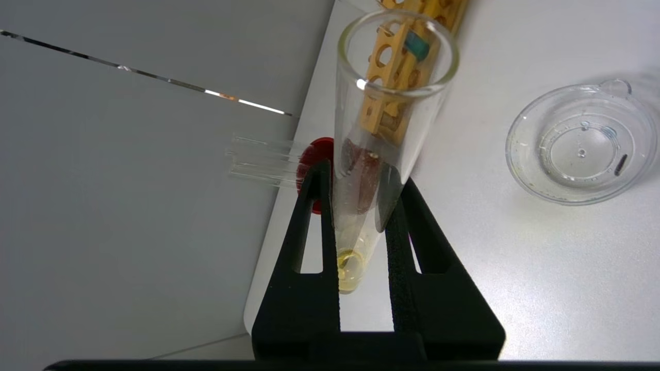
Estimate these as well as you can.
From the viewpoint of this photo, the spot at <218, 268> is 54.0 cm away.
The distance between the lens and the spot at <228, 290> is 56.9 cm.
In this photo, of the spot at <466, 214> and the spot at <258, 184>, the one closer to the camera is the spot at <466, 214>.
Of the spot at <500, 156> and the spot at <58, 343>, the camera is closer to the spot at <500, 156>.
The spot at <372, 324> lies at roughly 40.1 cm from the camera.
